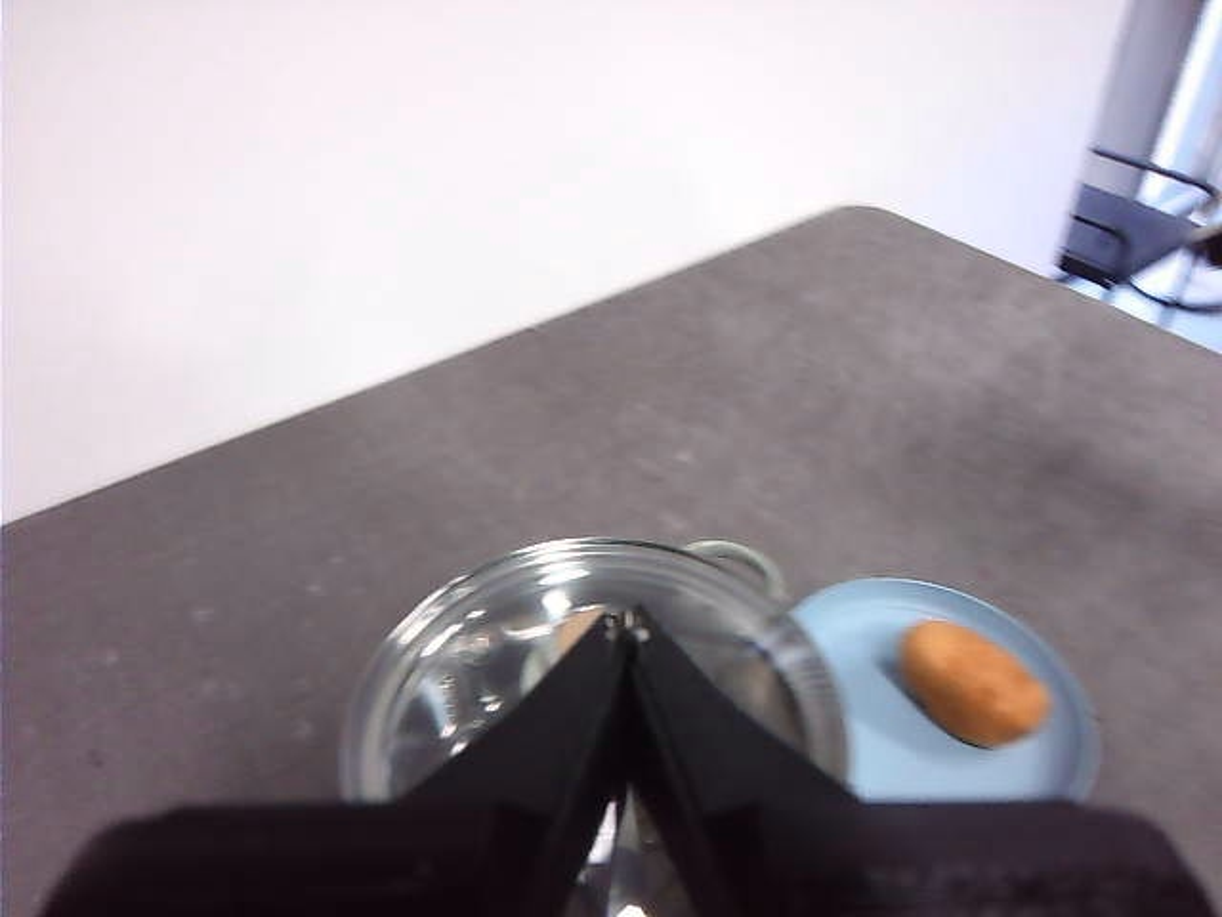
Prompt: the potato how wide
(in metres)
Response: 0.065 metres

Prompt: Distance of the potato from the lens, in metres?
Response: 0.534 metres

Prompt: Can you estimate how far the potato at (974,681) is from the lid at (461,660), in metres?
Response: 0.311 metres

